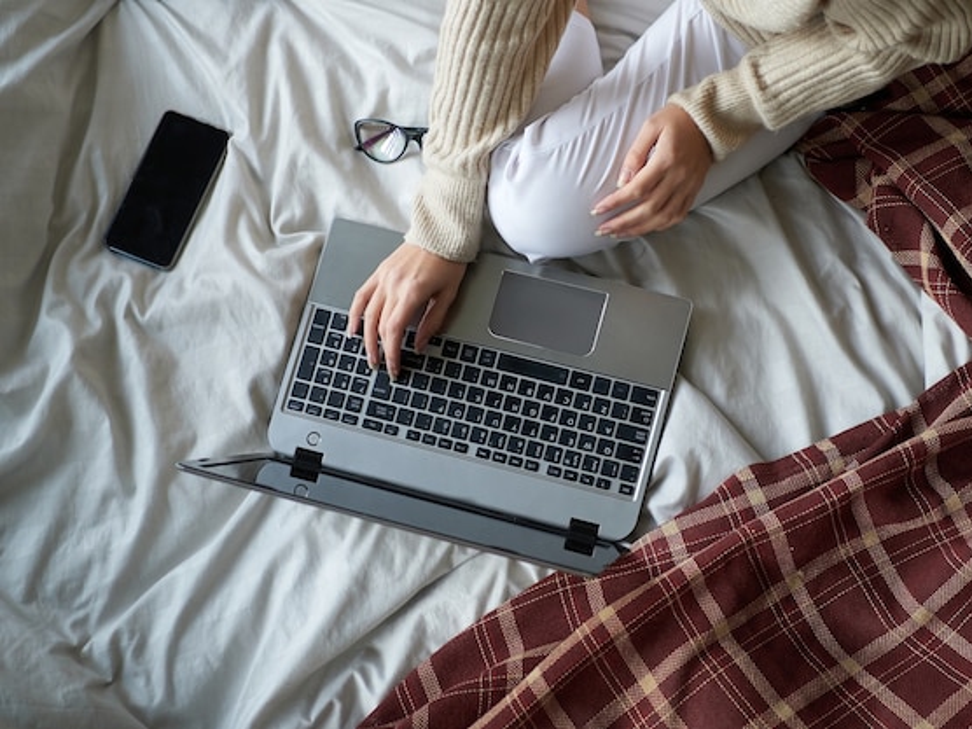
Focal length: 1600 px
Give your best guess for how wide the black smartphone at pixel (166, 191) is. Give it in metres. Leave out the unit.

0.07

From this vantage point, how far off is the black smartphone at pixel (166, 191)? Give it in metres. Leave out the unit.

1.62

